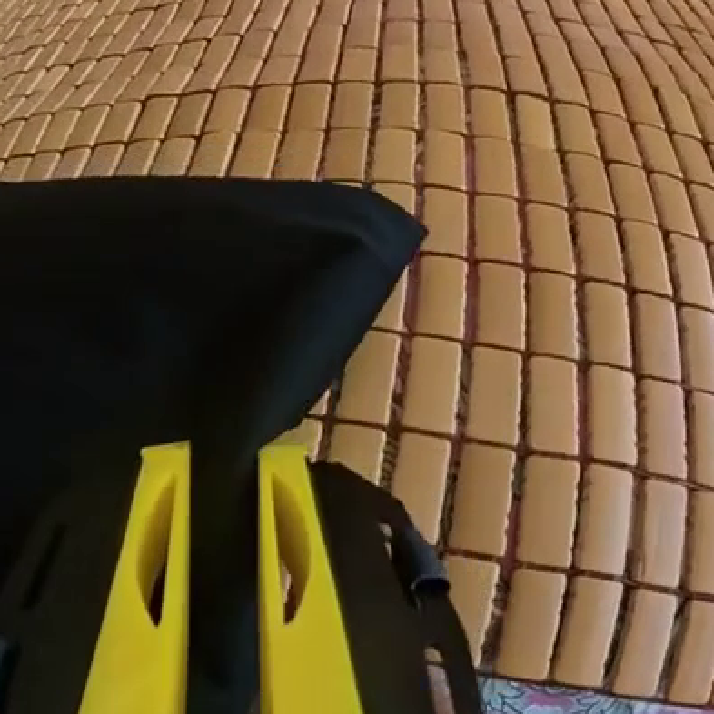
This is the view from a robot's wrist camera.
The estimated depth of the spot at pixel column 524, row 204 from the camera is 254 millimeters.
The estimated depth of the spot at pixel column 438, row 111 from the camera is 286 millimeters.
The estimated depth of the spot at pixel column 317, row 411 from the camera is 206 millimeters.
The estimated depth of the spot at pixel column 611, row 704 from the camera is 164 millimeters.
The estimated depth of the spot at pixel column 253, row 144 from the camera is 284 millimeters.
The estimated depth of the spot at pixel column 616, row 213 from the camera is 253 millimeters.
